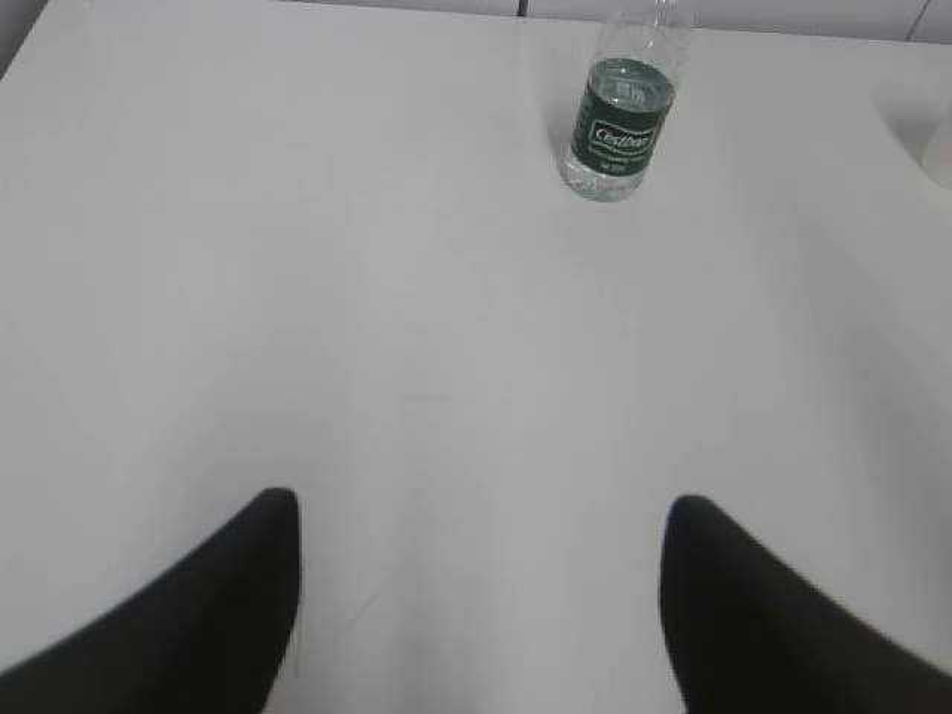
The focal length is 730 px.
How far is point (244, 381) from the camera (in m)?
0.404
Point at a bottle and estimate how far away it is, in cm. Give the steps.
Location: (643, 43)
Edges: (586, 83), (668, 108)
Span in pixels = √((668 - 586)² + (108 - 83)²) = 86 px
Real span ≈ 5.5 cm
Depth = focal length × real span / span in pixels = 730 × 5.5 / 86 = 46.7 cm
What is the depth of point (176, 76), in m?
0.573
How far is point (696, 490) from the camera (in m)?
0.385
